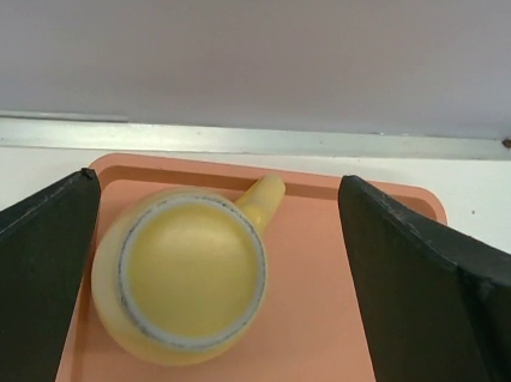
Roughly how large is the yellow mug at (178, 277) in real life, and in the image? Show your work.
True size: about 6.7 cm
Edge pixels: (162, 363), (196, 189)
Size in the image = sqrt((196 - 162)^2 + (363 - 189)^2) = 177 px
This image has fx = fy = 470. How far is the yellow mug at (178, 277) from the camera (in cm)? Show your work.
Distance from the camera = focal length * true size / size in the image = 470 * 6.7 / 177 = 17.8 cm
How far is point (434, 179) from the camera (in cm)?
34.6
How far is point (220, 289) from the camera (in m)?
0.17
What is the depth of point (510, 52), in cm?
27.6
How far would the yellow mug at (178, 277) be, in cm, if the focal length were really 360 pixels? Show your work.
Distance from the camera = focal length * true size / size in the image = 360 * 6.7 / 177 = 13.6 cm
